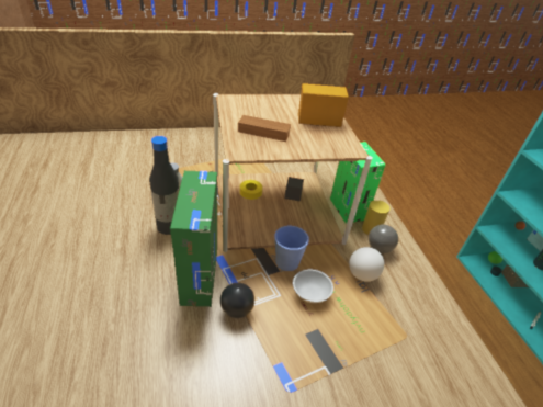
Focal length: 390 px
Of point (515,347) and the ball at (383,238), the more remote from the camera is point (515,347).
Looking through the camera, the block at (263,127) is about 78.4 cm away.
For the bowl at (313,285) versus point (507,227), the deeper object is point (507,227).
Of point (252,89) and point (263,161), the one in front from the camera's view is point (263,161).
